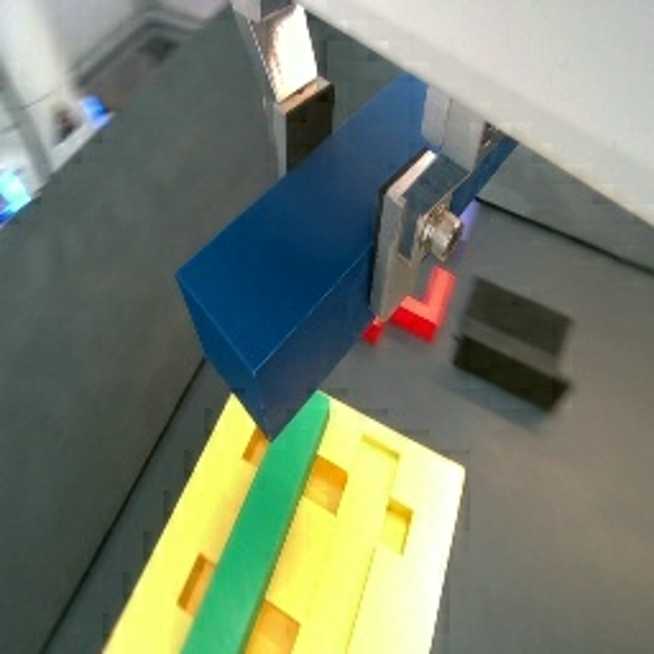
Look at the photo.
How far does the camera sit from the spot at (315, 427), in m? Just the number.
0.361

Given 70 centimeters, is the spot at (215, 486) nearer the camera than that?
Yes

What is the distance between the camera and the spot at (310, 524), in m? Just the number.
0.350

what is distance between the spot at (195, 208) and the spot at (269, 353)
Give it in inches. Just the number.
15.8

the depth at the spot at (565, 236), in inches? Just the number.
22.9

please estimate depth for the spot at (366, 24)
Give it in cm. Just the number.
6.8

